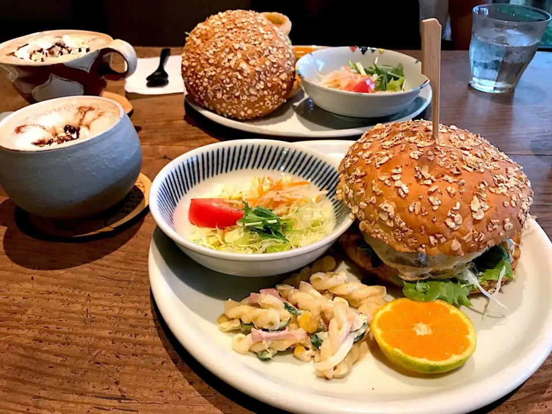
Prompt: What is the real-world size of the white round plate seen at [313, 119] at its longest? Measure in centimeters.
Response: 20.8 centimeters.

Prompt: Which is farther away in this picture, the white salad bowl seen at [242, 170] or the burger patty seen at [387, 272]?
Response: The white salad bowl.

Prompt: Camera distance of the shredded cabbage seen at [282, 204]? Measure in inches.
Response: 15.5 inches.

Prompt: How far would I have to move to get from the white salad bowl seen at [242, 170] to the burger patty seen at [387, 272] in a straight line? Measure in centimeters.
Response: 13.2 centimeters.

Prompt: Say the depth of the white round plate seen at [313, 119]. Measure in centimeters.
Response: 54.3 centimeters.

